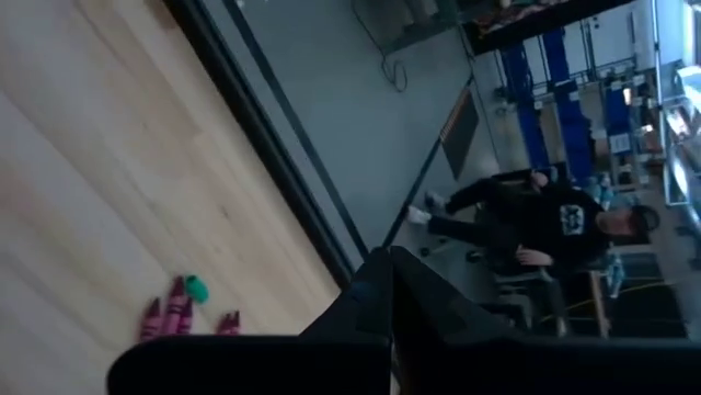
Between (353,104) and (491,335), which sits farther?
(353,104)

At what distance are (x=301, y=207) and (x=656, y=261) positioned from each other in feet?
16.799

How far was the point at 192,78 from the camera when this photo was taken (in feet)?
0.956

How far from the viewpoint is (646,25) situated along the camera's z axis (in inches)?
130.82

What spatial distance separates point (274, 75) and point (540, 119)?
382.9cm

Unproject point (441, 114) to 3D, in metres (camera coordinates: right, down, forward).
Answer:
(0.820, -0.787, 3.331)

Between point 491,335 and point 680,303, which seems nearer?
point 491,335

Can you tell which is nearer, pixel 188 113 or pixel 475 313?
pixel 475 313

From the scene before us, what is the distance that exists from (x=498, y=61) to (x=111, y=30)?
181.17 inches

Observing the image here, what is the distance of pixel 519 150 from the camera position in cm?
459.5

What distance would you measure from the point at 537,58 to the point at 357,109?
279.7 cm

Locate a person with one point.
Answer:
[548, 221]

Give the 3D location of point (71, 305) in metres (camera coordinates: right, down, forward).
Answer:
(-0.163, 0.061, 0.203)

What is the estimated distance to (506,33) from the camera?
3768mm

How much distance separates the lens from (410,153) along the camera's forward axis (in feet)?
8.669

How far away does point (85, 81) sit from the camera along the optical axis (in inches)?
8.93

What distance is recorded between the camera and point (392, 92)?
251.9cm

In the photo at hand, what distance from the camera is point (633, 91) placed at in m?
3.649
